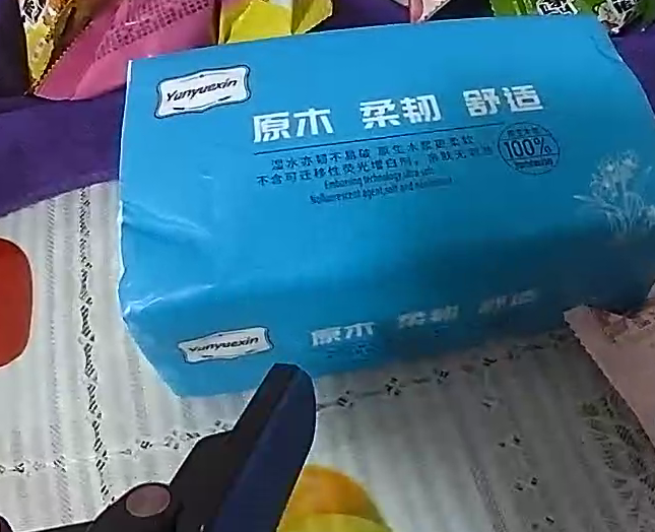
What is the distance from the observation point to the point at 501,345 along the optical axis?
0.19 metres

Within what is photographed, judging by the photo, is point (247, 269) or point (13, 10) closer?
point (247, 269)

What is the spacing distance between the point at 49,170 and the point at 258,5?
9.7 cm

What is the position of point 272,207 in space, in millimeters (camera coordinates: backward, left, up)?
(-149, 13, 14)

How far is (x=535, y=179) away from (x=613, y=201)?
21 mm

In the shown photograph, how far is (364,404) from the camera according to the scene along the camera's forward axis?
0.18m

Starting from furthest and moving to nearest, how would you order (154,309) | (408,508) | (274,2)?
(274,2), (408,508), (154,309)

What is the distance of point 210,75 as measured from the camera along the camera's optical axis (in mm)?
170

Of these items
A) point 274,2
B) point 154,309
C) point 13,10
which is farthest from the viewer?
point 13,10

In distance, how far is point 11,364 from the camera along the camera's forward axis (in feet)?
0.64

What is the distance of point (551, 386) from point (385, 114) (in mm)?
97

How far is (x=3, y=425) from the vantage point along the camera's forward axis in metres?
0.19

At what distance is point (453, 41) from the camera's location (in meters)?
0.17

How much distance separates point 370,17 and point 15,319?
193 mm

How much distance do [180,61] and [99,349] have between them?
0.310 ft

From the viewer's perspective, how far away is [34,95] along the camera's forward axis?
203mm

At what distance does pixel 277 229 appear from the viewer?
0.482ft

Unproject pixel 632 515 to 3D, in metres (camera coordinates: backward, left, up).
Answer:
(-0.159, -0.085, -0.076)

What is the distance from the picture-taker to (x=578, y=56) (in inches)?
6.71

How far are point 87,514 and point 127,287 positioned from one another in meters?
0.08

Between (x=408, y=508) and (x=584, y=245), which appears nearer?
(x=584, y=245)

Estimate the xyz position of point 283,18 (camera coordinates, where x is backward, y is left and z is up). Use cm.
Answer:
(-19.2, 1.7, 7.9)

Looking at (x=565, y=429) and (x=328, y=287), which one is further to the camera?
(x=565, y=429)
